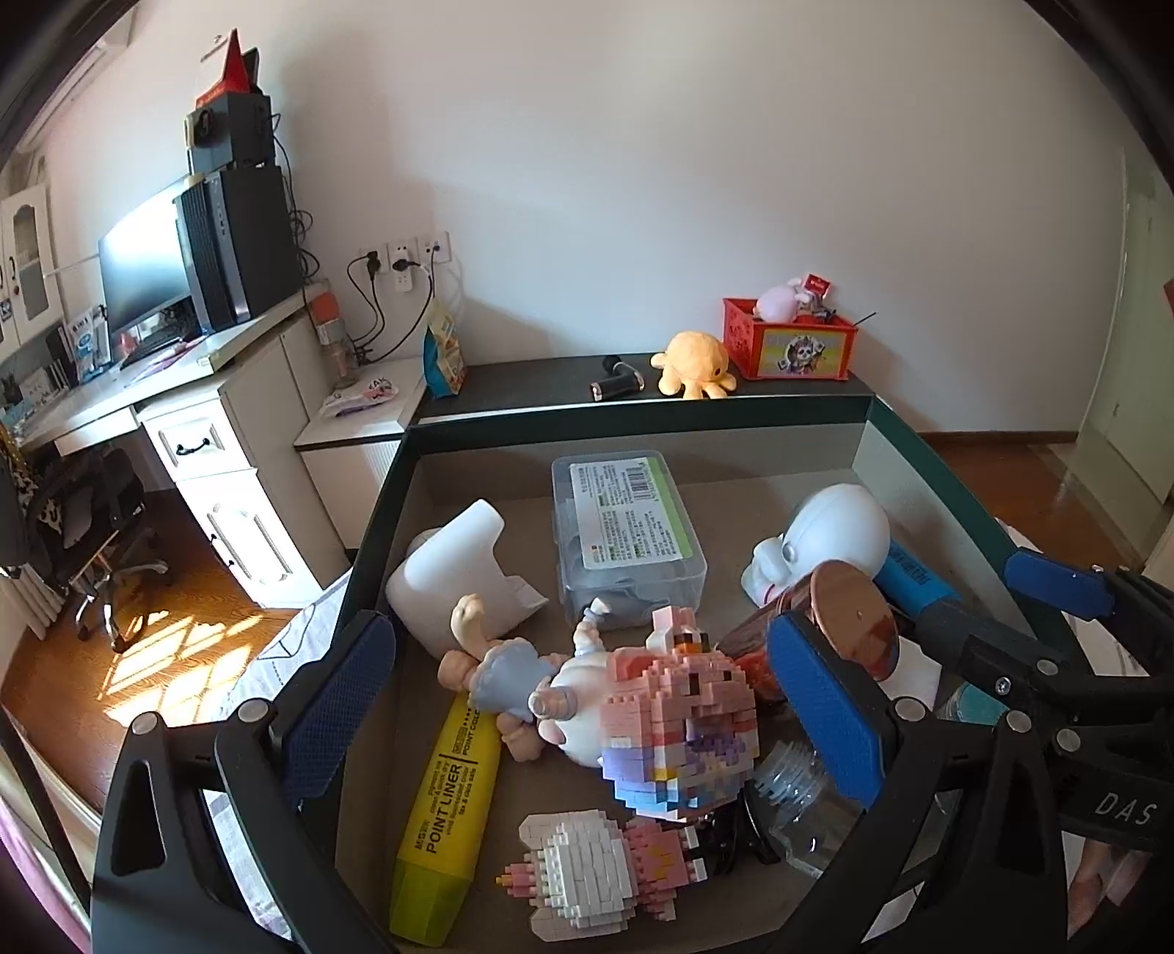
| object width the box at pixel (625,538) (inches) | 2.3 |
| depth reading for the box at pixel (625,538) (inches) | 7.2 |
